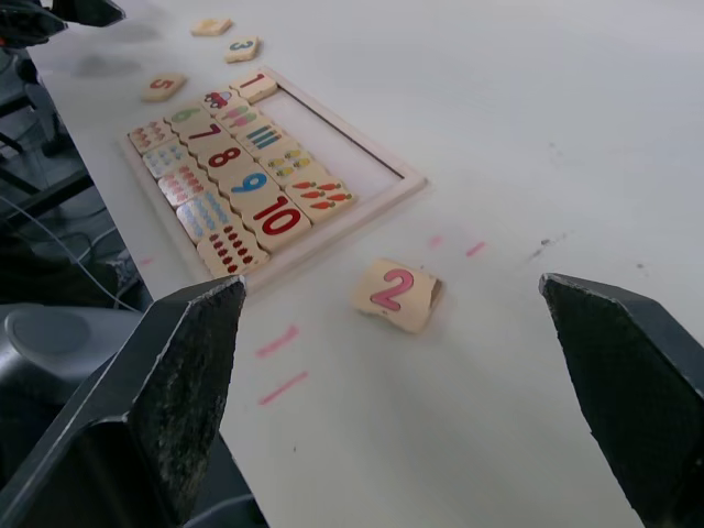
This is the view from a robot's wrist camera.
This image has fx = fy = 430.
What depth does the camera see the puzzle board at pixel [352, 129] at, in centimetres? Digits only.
27.5

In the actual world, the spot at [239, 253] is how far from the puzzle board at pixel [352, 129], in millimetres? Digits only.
115

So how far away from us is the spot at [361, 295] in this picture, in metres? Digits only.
0.193

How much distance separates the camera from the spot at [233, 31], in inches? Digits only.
16.2

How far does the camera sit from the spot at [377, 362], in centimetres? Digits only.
17.3

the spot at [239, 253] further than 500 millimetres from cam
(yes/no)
no

